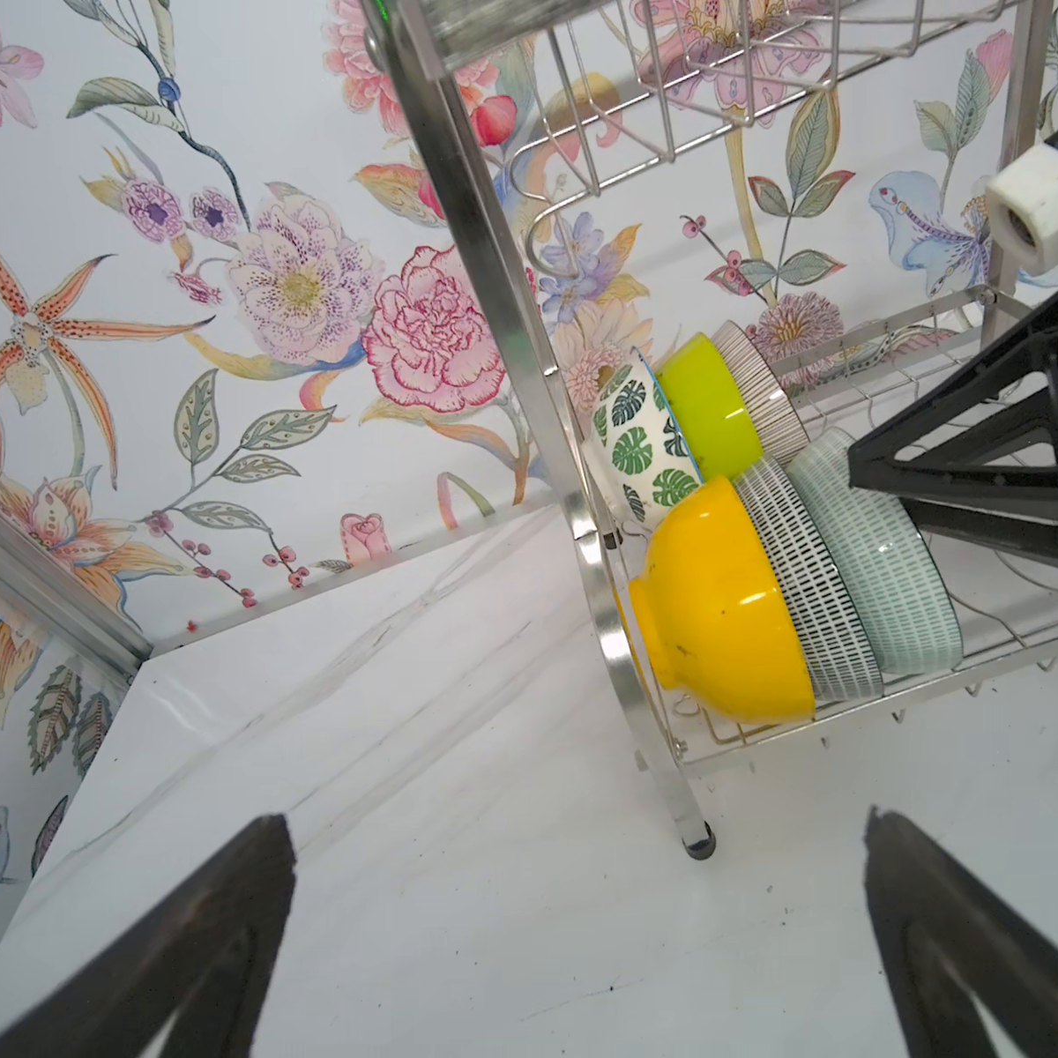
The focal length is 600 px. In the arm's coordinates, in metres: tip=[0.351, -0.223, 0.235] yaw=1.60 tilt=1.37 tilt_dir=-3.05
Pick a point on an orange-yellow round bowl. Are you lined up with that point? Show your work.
Orange-yellow round bowl: at (714, 619)
Spot straight below the gripper: below the picture
Gap right in the picture ~ 0.029 m
Gap up in the picture ~ 0.118 m
Picture right, in the arm's axes = (cos(yaw), sin(yaw)) = (cos(1.60), sin(1.60)) = (-0.029, 1.000)
Picture up, in the arm's axes = (-sin(yaw), cos(yaw)) = (-1.000, -0.029)
Move = gap right * picture right + gap up * picture up = 0.029 * (-0.029, 1.000) + 0.118 * (-1.000, -0.029) = (-0.119, 0.026) m
New position = tip + move = (0.351, -0.223) + (-0.119, 0.026) = (0.232, -0.197) m
Length of the move = sqrt((-0.119)**2 + 0.026**2) = 0.122 m
Lined up (within 0.02 m)? 0.122 >= 0.02, so no
